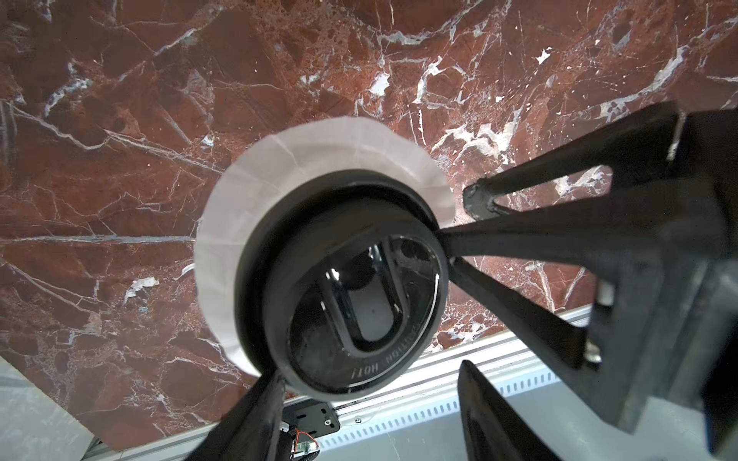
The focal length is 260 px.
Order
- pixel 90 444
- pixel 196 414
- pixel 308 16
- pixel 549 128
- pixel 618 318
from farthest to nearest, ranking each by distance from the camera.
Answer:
pixel 90 444 > pixel 196 414 > pixel 549 128 > pixel 308 16 > pixel 618 318

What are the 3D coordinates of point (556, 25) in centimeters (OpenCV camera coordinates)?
(17.4, -17.6, 23.7)

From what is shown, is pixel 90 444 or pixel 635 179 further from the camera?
pixel 90 444

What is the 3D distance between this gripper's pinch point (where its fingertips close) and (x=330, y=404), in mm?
364

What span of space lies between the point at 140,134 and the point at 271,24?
0.519 ft

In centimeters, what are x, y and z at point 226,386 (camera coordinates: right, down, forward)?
(-20.4, 21.2, 37.2)

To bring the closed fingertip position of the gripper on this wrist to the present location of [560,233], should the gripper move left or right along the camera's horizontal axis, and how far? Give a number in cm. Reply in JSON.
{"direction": "right", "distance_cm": 5.0}

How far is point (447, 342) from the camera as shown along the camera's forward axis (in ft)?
1.216

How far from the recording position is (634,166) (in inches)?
3.86

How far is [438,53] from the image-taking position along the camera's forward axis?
0.239m

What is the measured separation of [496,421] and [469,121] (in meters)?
0.256

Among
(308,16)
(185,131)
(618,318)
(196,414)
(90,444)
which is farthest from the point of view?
(90,444)

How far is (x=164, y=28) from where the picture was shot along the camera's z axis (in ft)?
0.713

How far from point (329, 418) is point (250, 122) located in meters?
0.401

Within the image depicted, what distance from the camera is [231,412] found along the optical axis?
0.071 metres

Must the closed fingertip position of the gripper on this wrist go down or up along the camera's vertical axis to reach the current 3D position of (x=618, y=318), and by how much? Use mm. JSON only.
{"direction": "up", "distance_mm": 30}

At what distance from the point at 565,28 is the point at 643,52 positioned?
0.086 m

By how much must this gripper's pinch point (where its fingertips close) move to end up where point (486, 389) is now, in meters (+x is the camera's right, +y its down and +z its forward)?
(0.036, -0.005, -0.018)

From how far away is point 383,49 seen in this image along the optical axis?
0.234 metres

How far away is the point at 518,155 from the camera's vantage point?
0.279 metres

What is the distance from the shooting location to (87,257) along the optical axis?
286 mm

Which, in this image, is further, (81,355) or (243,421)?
(81,355)

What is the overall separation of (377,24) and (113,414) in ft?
1.930

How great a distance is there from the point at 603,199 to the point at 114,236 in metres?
0.397

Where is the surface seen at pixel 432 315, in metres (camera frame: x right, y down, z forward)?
(0.028, 0.034, 0.110)

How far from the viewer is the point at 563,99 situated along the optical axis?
26.1 cm

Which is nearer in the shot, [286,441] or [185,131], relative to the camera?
[185,131]
